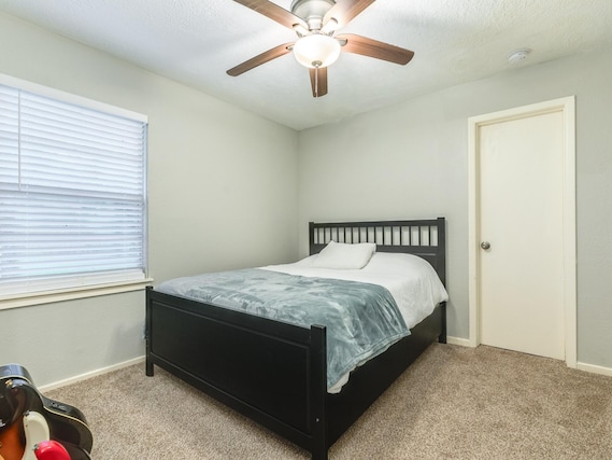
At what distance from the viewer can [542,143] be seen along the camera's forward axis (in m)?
2.62

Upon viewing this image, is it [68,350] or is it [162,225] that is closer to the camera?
[68,350]

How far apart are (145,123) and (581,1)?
316cm

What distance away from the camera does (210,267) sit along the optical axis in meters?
3.13

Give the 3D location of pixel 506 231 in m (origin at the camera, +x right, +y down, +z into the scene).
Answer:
(1.81, 0.01, 2.80)

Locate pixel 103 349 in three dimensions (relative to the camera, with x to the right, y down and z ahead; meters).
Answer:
(-1.58, 0.93, 2.37)

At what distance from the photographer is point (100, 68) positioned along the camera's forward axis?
2.35 meters

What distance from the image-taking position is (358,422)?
174cm

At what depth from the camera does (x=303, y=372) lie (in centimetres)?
142

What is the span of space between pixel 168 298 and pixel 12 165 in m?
1.32

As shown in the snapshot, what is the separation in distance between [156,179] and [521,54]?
3.13 meters

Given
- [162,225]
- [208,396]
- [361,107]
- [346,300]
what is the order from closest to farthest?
1. [346,300]
2. [208,396]
3. [162,225]
4. [361,107]

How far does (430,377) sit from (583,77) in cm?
258

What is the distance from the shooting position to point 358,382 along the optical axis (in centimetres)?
158

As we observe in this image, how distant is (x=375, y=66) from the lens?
2.57 metres

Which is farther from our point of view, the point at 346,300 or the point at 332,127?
the point at 332,127

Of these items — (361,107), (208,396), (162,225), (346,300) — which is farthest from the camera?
(361,107)

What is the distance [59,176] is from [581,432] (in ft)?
11.7

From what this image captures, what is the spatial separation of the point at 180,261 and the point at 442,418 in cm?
239

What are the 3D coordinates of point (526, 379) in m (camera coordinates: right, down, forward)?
(1.59, 1.08, 2.24)

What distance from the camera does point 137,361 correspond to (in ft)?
8.42

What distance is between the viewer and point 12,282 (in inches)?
77.7

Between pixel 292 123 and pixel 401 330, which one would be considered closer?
pixel 401 330
